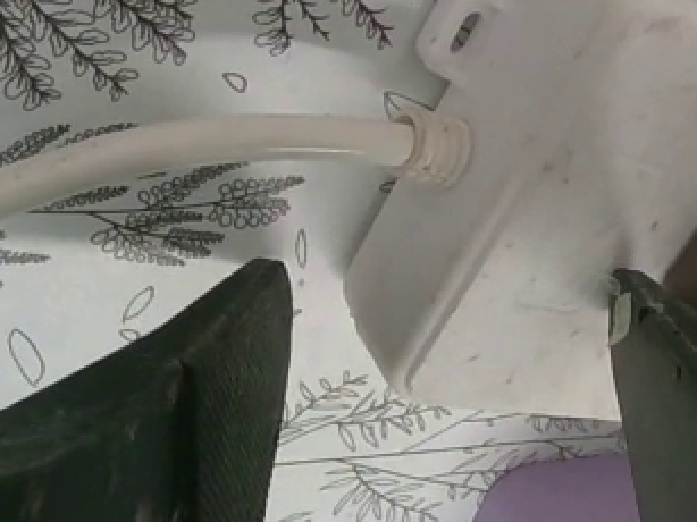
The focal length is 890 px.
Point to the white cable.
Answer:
[62, 191]

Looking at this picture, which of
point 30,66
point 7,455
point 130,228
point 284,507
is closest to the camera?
point 7,455

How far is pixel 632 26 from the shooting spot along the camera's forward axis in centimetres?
11.5

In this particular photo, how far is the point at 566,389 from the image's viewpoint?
0.160 m

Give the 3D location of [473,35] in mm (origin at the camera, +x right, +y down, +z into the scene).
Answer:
(20, -36, 139)

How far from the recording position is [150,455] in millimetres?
87

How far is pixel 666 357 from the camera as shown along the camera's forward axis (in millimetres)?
106

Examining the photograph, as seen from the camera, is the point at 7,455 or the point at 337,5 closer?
the point at 7,455

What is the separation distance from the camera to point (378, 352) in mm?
151

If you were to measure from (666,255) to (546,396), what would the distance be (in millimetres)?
33

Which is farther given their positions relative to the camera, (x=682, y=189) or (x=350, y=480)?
(x=350, y=480)

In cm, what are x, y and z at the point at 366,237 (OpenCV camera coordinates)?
(0.3, -0.5, 16.3)

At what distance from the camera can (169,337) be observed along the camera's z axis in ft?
0.364

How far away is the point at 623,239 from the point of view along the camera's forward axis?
13.9cm

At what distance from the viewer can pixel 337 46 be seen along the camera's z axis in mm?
137

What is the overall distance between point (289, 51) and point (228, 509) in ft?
0.215
